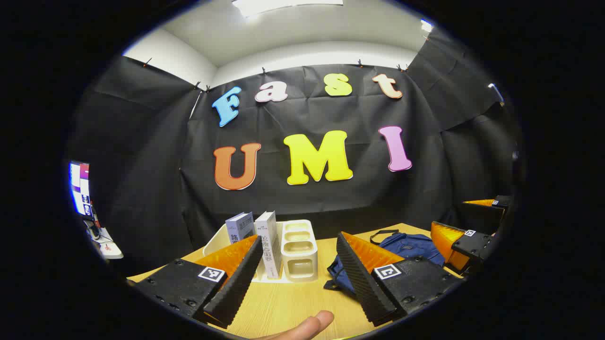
Input: The white bookshelf near column 298, row 250 or the spot at column 377, row 191, farther from camera?
Output: The spot at column 377, row 191
Input: Which is the far one, the spot at column 351, row 276 or the spot at column 397, row 75?
Output: The spot at column 397, row 75
Input: Find the distance between the spot at column 250, row 69 and the white bookshelf near column 298, row 250. Give it in centimeters.
Output: Roughly 155.2cm
Input: What depth would a depth sensor at the camera report for the spot at column 376, row 125, in centimeters?
Output: Roughly 75.7cm
Input: What's the z-distance of the spot at column 250, row 69 from the camera, in centimeters?
Output: Roughly 101.4cm
Input: Where along the depth axis is the spot at column 241, row 191, counting from the camera, in centimeters?
Output: Roughly 75.9cm
Input: What's the z-distance of the spot at column 261, row 221 from the camera, in centimeters?
Output: Roughly 35.2cm
